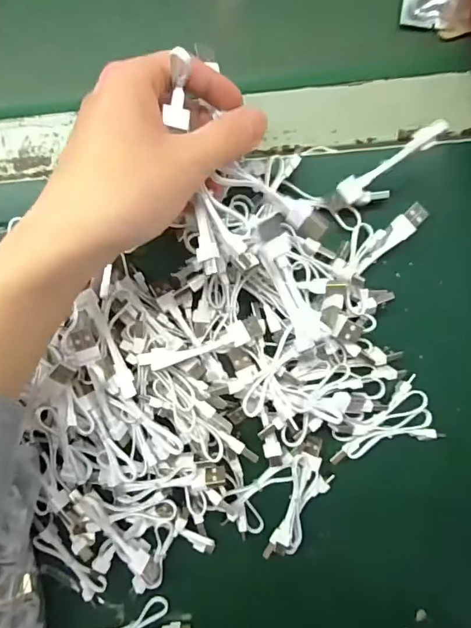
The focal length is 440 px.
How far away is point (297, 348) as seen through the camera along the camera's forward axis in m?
0.271

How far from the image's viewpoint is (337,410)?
0.283 m

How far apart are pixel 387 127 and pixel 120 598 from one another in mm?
382

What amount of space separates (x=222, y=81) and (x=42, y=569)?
0.351 metres

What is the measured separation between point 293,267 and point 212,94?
111mm

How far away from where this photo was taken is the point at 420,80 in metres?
0.302

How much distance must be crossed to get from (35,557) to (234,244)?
0.272 m

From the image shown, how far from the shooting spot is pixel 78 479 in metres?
0.281

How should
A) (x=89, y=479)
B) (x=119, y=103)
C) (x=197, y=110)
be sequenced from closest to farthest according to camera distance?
(x=119, y=103)
(x=197, y=110)
(x=89, y=479)

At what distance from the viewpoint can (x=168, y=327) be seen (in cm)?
28.3

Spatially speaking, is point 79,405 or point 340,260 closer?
point 79,405

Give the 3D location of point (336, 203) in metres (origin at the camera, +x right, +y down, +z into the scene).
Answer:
(0.062, -0.069, 0.291)

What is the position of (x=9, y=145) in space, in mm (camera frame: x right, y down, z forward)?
(-158, -117, 296)

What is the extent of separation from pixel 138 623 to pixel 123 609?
0.015m

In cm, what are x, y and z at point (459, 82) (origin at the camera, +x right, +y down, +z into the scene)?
(14.1, -14.6, 30.2)

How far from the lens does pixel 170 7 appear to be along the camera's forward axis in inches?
11.86

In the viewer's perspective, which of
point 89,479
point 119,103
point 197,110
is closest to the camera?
point 119,103

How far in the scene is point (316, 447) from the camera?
304mm

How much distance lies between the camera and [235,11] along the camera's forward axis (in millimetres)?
300

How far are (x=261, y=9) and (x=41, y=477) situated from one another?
13.57 inches

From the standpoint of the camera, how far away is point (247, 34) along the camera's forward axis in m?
0.300

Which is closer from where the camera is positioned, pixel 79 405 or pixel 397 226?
pixel 79 405
